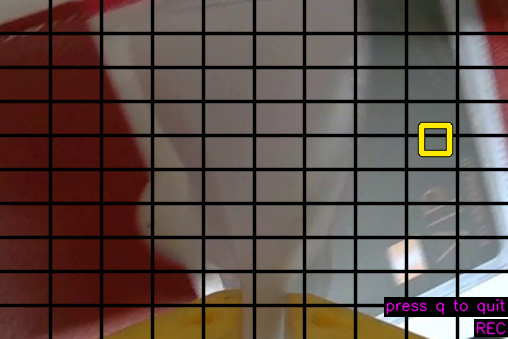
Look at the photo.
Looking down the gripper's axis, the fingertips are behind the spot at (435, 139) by 5.1 centimetres.
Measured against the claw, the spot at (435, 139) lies right.
